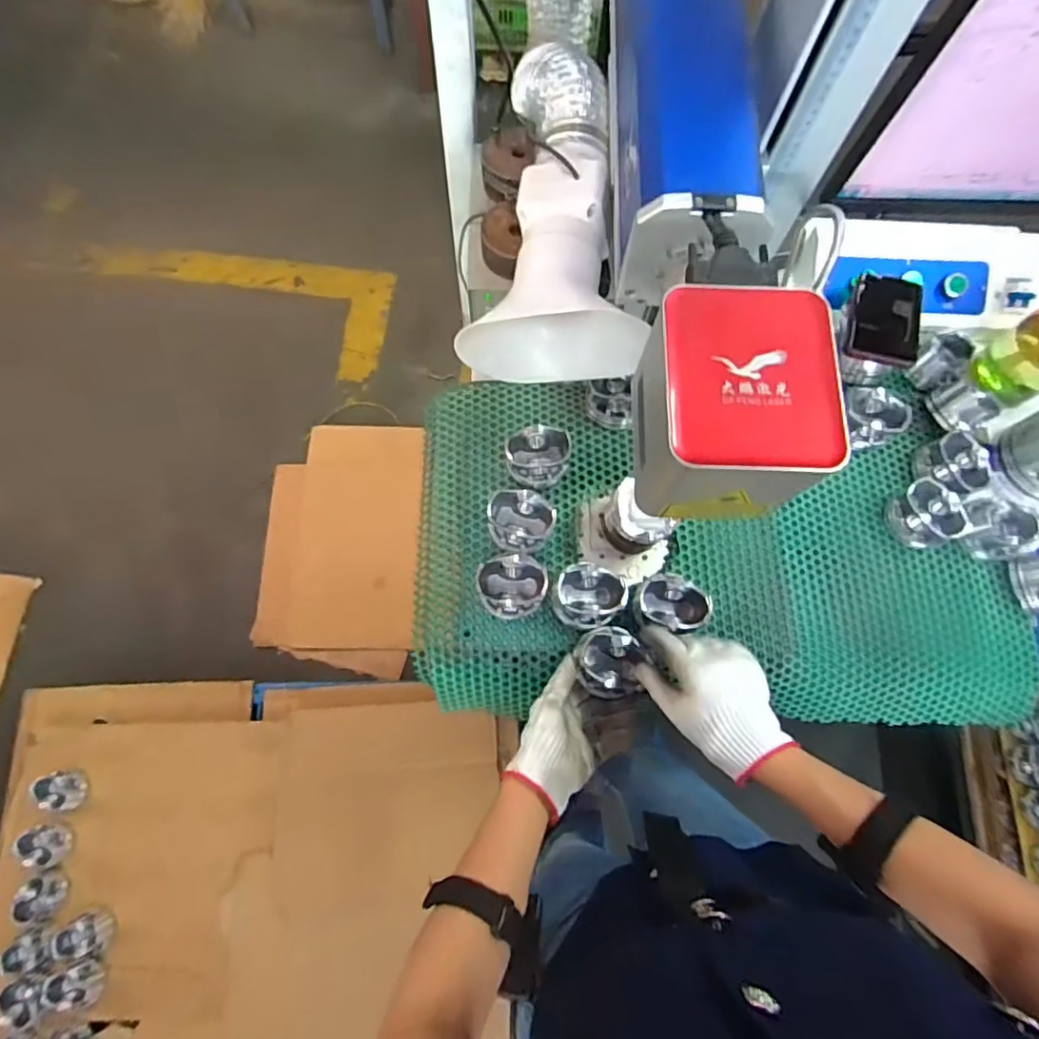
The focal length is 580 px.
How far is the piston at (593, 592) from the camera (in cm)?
64.7
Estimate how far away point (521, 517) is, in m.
0.641
